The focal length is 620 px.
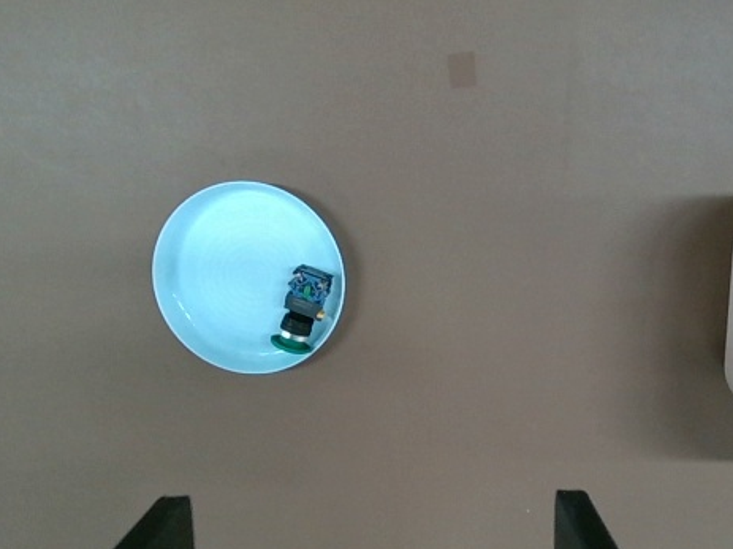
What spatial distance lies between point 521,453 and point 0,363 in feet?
1.781

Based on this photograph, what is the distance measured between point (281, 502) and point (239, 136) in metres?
0.373

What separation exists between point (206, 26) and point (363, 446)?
1.401 feet

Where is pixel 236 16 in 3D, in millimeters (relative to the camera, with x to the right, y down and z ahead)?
(-116, -232, 560)

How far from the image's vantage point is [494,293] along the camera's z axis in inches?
22.49

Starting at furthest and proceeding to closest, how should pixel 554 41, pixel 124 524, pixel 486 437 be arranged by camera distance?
pixel 124 524 > pixel 486 437 > pixel 554 41

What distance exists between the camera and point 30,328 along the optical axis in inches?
25.67

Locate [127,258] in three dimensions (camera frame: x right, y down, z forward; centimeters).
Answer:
(-23.3, -1.6, 62.1)

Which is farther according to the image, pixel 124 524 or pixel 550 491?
pixel 124 524

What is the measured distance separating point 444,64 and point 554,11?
10.5cm

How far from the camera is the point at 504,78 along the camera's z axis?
533 mm

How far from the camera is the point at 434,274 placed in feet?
1.892

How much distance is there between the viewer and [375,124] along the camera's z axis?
21.99 inches

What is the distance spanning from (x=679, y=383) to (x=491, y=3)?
1.281ft

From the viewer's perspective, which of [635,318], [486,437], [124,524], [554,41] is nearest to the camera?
[554,41]

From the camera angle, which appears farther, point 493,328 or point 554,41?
point 493,328

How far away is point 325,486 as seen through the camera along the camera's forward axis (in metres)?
0.636

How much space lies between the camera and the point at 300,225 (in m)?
0.584

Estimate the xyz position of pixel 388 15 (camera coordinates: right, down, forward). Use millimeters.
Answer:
(20, -229, 539)

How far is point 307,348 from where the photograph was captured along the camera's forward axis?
0.587 meters

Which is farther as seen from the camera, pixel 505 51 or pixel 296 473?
pixel 296 473

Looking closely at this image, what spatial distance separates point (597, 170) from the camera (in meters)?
0.536

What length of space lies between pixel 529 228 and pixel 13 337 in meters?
0.532
